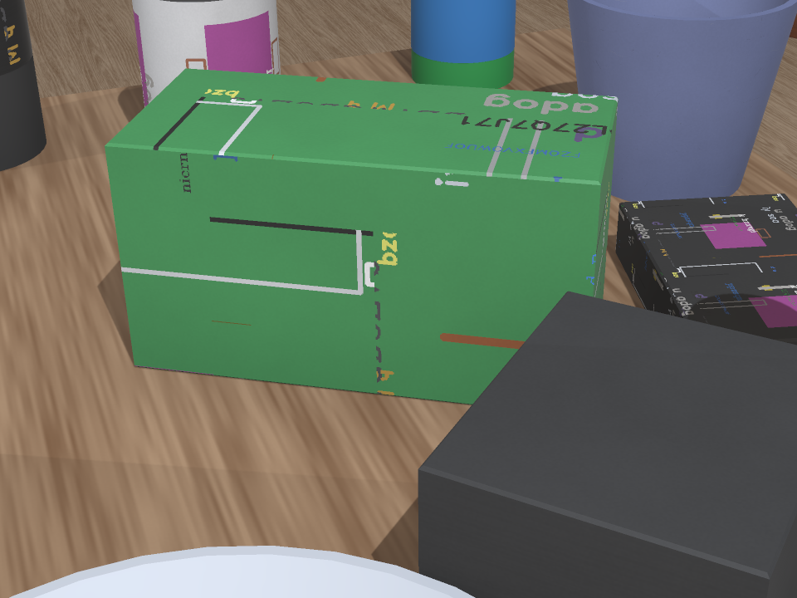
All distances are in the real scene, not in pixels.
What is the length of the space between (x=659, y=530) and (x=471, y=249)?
122 mm

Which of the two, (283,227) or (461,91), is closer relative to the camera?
(283,227)

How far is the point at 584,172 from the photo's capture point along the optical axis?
1.139 feet

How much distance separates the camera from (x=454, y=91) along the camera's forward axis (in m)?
0.400

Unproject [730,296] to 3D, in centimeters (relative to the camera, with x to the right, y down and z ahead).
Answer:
(10.2, -0.1, 39.8)

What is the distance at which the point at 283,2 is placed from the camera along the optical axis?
133.07 inches

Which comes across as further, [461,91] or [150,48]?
[150,48]

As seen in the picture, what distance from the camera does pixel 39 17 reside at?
329.0 centimetres

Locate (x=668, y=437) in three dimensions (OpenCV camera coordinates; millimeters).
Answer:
(60, 30, 285)

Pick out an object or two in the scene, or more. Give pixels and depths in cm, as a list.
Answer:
- box (715, 261): 41.8 cm

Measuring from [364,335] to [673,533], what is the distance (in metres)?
0.145

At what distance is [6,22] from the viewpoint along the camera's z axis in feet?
1.700

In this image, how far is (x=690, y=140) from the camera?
18.97 inches

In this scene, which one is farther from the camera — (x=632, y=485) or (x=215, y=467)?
(x=215, y=467)

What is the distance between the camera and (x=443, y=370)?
0.381 m

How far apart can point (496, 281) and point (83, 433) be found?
0.419 feet

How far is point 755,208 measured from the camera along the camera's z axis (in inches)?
17.78

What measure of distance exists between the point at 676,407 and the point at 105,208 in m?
0.283
